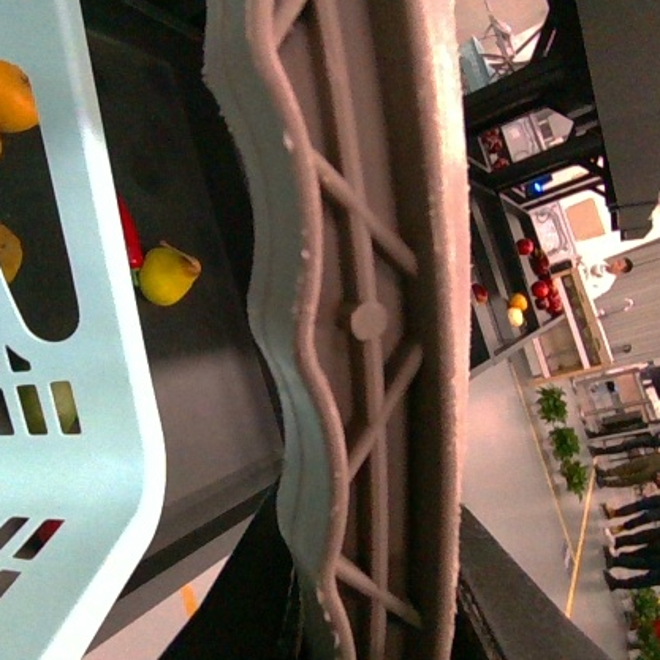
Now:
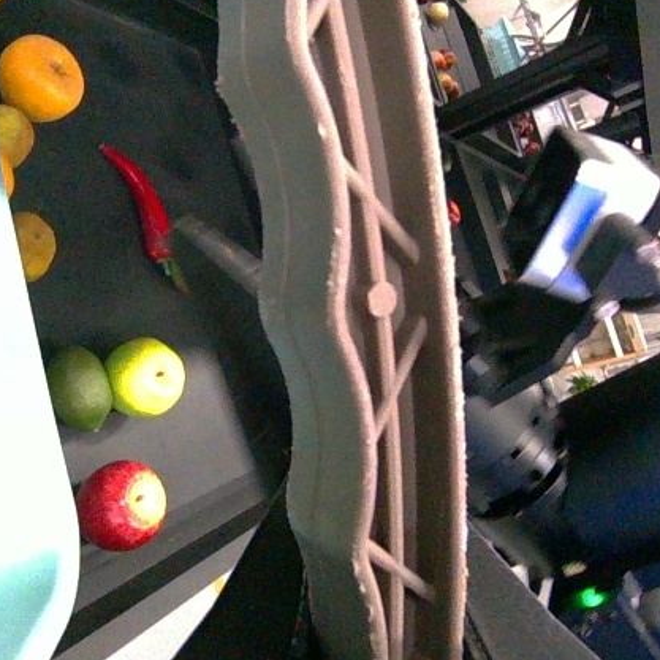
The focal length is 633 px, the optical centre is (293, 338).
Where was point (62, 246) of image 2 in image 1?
[28, 256]
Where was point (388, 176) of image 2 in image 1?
moved
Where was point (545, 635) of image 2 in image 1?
on the gripper
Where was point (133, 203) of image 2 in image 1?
hidden
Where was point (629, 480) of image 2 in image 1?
moved
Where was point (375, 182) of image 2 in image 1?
moved
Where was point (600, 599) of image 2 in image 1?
hidden
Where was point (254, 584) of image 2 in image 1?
on the gripper
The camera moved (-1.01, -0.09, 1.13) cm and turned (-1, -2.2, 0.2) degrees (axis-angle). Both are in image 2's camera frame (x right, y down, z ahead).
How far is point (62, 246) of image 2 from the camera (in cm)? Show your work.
Same point in image 1: (28, 256)
Lens distortion: small
Without the rotation = (28, 256) rotated by (1, 2.2, -0.2) degrees = (55, 247)
Shift in x = 55 - 62 = -7 px, too small to triangulate
Depth by eye: about 62.1 cm
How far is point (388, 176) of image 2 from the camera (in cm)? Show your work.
Same point in image 1: it moved, so can't triangulate
Depth by eye: about 6.6 cm
